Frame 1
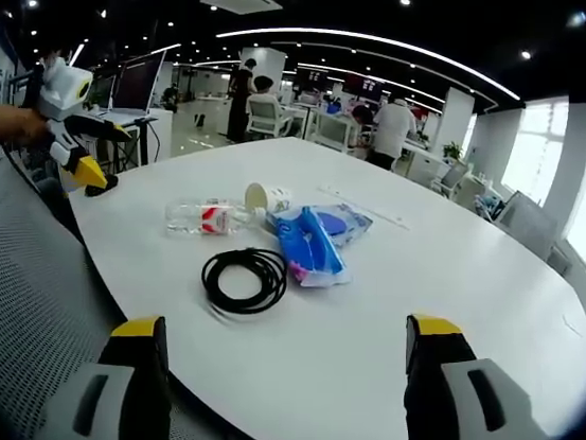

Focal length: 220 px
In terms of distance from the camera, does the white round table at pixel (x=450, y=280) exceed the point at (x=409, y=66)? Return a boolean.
False
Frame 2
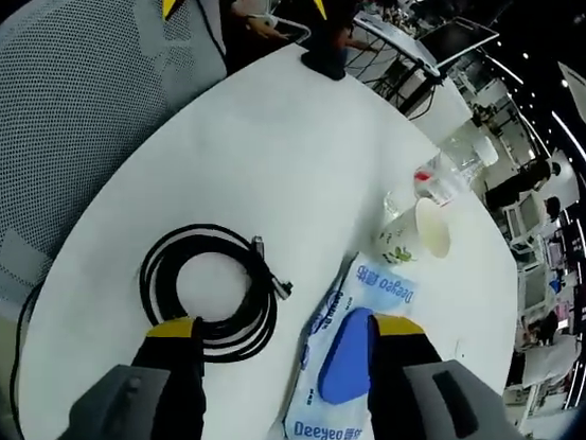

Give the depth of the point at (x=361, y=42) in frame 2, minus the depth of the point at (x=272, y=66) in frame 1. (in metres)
-3.96 metres
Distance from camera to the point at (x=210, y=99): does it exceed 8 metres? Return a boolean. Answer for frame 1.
False
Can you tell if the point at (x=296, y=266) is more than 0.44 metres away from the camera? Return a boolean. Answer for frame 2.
False
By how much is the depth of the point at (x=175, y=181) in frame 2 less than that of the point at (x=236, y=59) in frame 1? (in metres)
4.79 metres
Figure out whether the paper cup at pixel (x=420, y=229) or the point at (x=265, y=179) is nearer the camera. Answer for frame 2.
The paper cup at pixel (x=420, y=229)
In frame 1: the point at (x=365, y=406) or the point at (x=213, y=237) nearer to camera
The point at (x=365, y=406)
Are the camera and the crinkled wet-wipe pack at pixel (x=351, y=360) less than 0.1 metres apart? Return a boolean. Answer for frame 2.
False
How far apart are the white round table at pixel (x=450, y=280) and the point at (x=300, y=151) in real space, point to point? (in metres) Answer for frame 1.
About 0.83 metres
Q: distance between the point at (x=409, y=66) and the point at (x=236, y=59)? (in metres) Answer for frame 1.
About 4.60 metres
